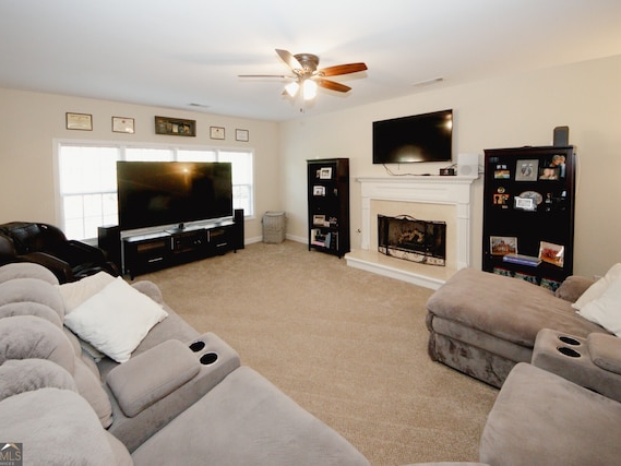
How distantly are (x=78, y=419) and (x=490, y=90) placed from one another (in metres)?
4.84

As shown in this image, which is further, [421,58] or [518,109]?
[518,109]

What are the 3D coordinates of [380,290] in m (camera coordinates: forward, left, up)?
(4.18, -0.88, -0.73)

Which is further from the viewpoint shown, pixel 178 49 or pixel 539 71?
pixel 539 71

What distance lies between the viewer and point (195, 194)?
18.0 ft

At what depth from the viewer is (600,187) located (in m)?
3.46

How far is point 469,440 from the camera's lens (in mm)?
1882

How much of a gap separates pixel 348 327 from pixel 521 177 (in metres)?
2.51

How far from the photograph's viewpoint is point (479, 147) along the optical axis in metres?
4.25

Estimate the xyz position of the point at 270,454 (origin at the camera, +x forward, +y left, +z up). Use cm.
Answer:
(121, 15, -82)

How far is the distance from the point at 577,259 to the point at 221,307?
3995 mm

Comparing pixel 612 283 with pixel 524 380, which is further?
pixel 612 283

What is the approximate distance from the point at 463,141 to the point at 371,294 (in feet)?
7.75

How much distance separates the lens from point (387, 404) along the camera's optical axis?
2.18 m

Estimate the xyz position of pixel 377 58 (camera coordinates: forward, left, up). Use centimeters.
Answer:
(317, -64, 168)

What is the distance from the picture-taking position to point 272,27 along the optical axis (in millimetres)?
2451

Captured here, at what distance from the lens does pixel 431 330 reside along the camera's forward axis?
103 inches

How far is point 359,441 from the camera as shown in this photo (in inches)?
73.8

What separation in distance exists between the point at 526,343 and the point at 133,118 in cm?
556

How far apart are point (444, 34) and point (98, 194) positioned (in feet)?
15.9

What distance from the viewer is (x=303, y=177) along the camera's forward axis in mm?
6655

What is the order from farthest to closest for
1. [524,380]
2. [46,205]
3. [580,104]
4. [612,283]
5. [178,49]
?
[46,205] > [580,104] > [178,49] > [612,283] > [524,380]

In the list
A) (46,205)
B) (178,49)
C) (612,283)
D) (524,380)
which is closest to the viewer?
(524,380)
